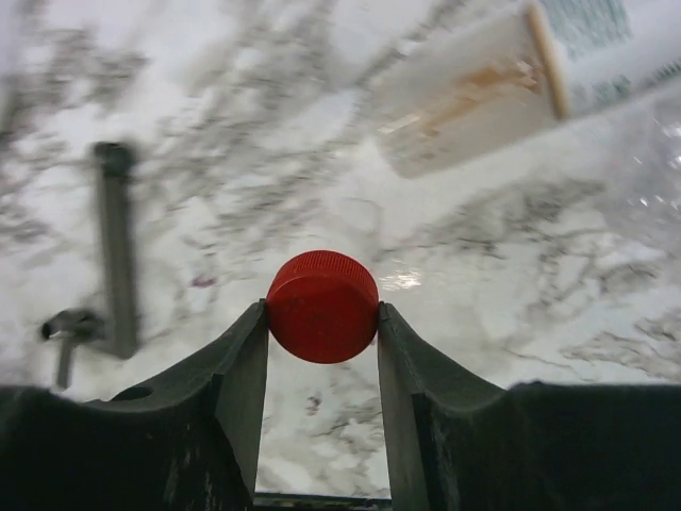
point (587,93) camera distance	17 centimetres
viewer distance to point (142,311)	38 centimetres
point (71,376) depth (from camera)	45 centimetres
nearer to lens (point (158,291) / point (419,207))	Point (419,207)
